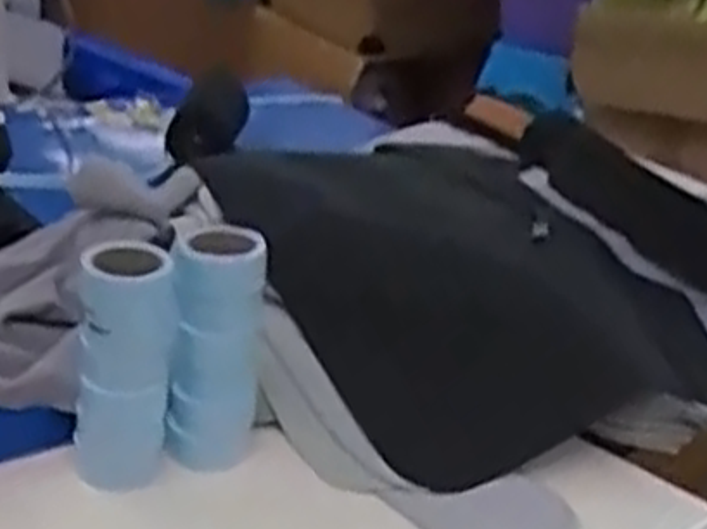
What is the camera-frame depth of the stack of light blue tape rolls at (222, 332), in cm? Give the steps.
Opposite edges: (221, 224), (212, 470)
Physical size parallel to the image plane: about 14.3 cm
Apparent size = sqrt((221 - 212)^2 + (470 - 224)^2) = 246 px
Focal length: about 1190 px
Depth = focal length * physical size / apparent size = 1190 * 14.3 / 246 = 69.2 cm
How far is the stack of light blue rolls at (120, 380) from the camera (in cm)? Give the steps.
Opposite edges: (128, 240), (123, 489)
Physical size parallel to the image plane: about 14.0 cm
Apparent size = sqrt((128 - 123)^2 + (489 - 240)^2) = 249 px
Depth = focal length * physical size / apparent size = 1190 * 14.0 / 249 = 66.9 cm
